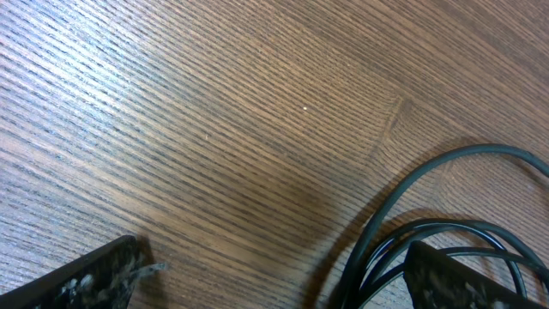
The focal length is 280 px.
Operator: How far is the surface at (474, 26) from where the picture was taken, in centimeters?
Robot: Around 13.7 cm.
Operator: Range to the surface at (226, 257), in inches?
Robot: It's 4.2 in away.
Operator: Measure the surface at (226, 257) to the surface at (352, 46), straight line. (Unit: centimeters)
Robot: About 10.3 cm.
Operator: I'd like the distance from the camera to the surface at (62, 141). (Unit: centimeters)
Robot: Around 9.5 cm.
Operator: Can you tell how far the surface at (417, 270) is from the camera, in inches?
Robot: About 3.5 in from the camera.
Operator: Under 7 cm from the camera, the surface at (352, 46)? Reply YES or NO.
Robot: NO
